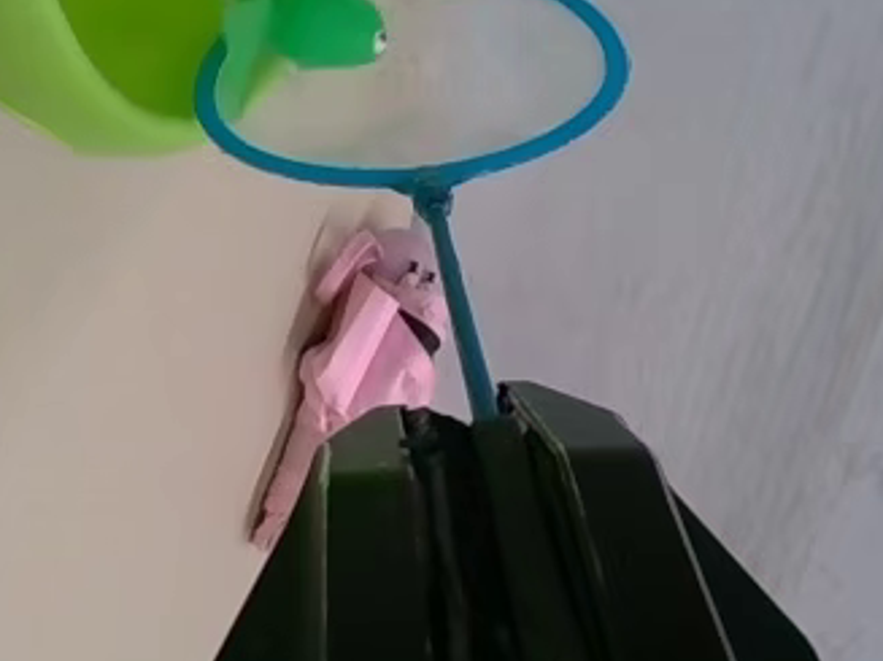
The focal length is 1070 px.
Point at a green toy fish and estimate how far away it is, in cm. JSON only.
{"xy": [298, 20], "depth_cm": 19.5}
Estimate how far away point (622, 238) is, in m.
0.681
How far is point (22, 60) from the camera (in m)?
0.165
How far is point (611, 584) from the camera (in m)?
0.065
